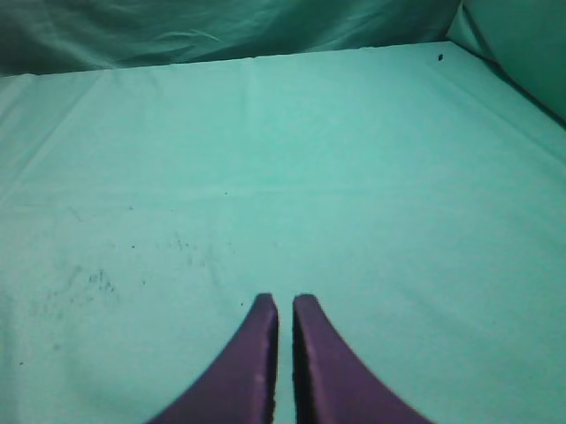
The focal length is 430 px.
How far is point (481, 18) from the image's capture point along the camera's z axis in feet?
2.014

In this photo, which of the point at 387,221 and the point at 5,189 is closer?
the point at 387,221

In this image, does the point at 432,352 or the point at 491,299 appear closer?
the point at 432,352

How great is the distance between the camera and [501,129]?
466 millimetres

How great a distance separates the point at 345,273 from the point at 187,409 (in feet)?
0.848

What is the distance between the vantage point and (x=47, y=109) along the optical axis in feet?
1.913

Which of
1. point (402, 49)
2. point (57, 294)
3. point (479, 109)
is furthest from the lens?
point (402, 49)

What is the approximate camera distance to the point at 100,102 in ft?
1.939

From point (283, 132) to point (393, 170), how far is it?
0.453ft

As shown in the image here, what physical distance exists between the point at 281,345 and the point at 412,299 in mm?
94

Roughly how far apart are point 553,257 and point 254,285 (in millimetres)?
216

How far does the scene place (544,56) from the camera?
0.491m

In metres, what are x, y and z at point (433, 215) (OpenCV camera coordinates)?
(0.123, 0.016, 0.360)

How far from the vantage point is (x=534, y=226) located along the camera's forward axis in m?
0.342

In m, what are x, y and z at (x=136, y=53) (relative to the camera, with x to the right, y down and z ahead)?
(-0.247, -0.239, 0.729)

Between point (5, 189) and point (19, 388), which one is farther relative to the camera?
point (5, 189)

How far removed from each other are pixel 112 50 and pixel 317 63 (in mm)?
343

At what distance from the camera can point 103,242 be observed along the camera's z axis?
0.364 meters

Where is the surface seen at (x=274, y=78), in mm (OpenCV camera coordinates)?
(-15, -169, 619)

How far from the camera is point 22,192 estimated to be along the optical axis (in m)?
0.433

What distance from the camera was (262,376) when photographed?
7.7cm

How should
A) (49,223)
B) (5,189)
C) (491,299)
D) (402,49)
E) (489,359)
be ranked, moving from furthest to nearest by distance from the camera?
(402,49), (5,189), (49,223), (491,299), (489,359)

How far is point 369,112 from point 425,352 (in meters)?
0.322
